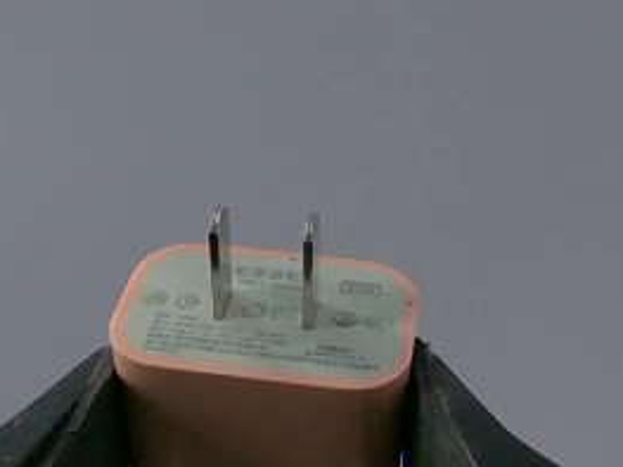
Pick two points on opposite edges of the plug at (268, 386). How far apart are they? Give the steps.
True span ~ 3.9 cm
Edges: (115, 367), (402, 404)
Apparent span = sqrt((402 - 115)**2 + (404 - 367)**2) = 289 px
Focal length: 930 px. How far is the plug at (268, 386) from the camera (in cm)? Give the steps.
Distance from the camera = focal length * true span / apparent span = 930 * 3.9 / 289 = 12.6 cm
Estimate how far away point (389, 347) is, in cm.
12.4
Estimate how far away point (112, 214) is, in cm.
59.9
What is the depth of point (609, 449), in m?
0.602
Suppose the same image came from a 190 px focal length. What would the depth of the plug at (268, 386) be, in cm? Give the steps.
Distance from the camera = focal length * true span / apparent span = 190 * 3.9 / 289 = 2.6 cm
